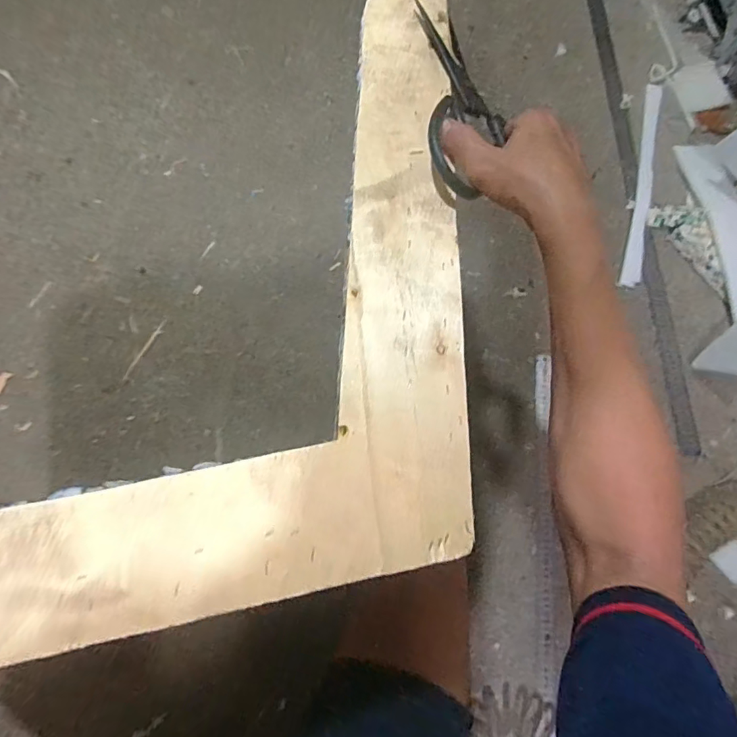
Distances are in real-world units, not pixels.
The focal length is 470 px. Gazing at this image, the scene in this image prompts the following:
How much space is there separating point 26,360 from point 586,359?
901 mm

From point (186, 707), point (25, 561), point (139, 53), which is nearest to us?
point (25, 561)

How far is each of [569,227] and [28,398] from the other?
34.53 inches

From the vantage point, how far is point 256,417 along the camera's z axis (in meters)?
0.81

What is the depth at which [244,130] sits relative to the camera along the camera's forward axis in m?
0.98

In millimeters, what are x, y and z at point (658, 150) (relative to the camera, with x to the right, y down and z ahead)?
(622, -469, 969)

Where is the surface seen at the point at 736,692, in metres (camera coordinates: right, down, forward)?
(0.549, 0.479, 0.742)

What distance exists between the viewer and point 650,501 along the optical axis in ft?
0.94

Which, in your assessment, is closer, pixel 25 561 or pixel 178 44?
pixel 25 561

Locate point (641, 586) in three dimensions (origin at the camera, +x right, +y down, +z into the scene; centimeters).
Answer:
(15.5, 12.3, 27.9)

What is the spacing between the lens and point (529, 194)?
1.004 feet

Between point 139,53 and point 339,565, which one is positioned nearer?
point 339,565

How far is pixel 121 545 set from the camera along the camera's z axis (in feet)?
0.94

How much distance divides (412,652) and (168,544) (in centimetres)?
37.2

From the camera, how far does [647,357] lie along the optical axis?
0.88 meters

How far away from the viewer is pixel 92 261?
888 millimetres

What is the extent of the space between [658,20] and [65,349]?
150.1cm

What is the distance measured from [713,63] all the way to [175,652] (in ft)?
5.24

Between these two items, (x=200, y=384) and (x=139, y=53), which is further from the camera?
(x=139, y=53)

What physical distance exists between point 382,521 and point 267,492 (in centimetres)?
7.1

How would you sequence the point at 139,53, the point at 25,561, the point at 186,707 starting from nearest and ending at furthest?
the point at 25,561 → the point at 186,707 → the point at 139,53

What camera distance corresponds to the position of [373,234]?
1.136 ft

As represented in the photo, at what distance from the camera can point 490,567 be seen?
2.511ft
